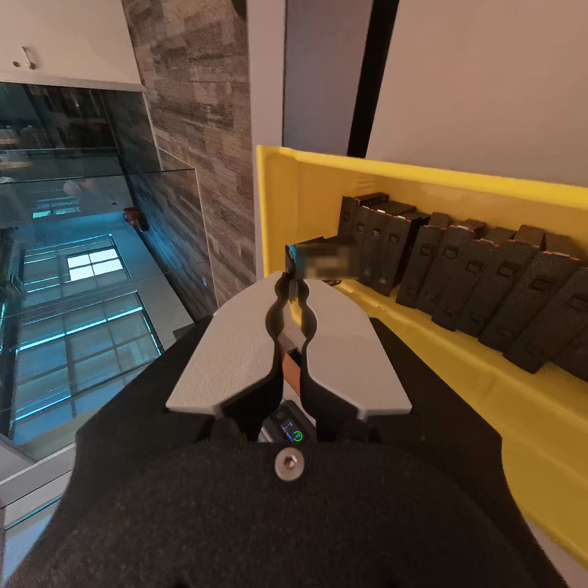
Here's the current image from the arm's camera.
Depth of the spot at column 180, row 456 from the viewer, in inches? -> ~2.0 inches
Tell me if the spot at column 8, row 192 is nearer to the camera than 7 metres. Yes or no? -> Yes
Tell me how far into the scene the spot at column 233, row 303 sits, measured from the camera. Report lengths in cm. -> ~10.0 centimetres
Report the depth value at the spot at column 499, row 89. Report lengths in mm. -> ~129 millimetres
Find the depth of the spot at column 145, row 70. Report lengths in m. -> ~2.526 metres
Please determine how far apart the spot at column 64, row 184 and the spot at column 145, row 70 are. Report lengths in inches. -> ~126.3 inches
